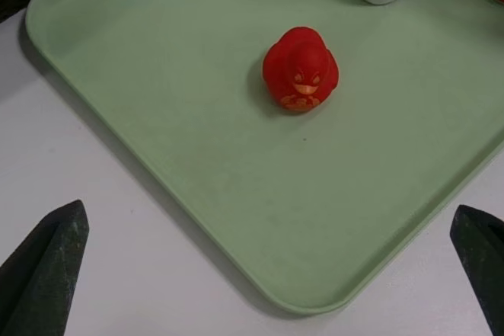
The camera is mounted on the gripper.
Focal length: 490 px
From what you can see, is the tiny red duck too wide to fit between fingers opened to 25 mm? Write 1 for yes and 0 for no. 1
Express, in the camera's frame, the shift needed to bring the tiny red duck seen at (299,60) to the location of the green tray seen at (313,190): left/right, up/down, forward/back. 11 mm to the right, 71 mm down, 19 mm forward
